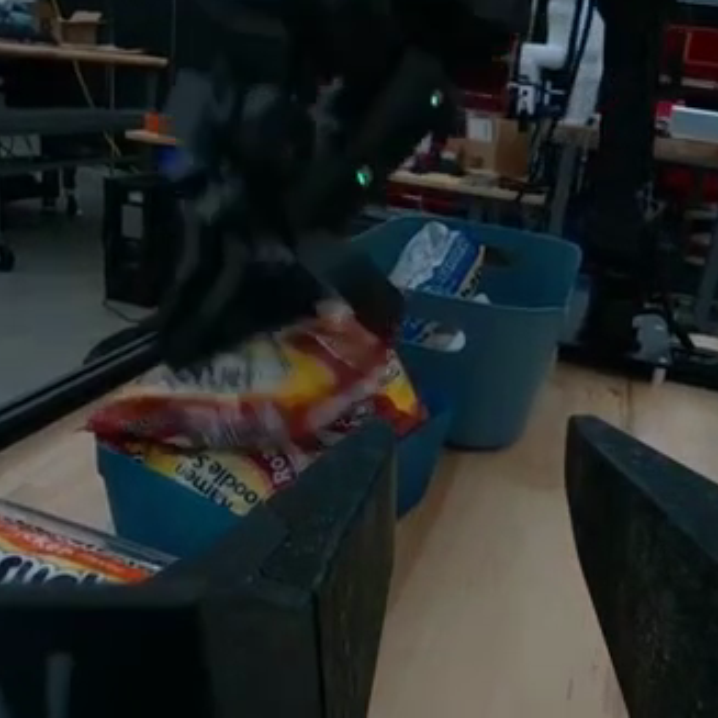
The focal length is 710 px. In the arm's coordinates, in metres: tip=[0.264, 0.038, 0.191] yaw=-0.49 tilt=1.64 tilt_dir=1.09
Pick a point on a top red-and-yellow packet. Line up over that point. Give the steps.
Top red-and-yellow packet: pixel (279, 394)
Spot straight below the gripper: below the picture
Error right in the picture ≈ -0.069 m
Error up in the picture ≈ 0.221 m
Picture right, in the arm's axes = (cos(yaw), sin(yaw)) = (cos(-0.49), sin(-0.49)) = (0.882, -0.471)
Picture up, in the arm's axes = (-sin(yaw), cos(yaw)) = (0.471, 0.882)
Move = error right × picture right + error up × picture up = -0.069 × (0.882, -0.471) + 0.221 × (0.471, 0.882) = (0.043, 0.227) m
Goal = tip + move = (0.264, 0.038) + (0.043, 0.227) = (0.307, 0.265) m
Length of the move = √(0.043² + 0.227²) = 0.231 m
Already lined up (within 0.02 m)? 0.231 ≥ 0.02, so no
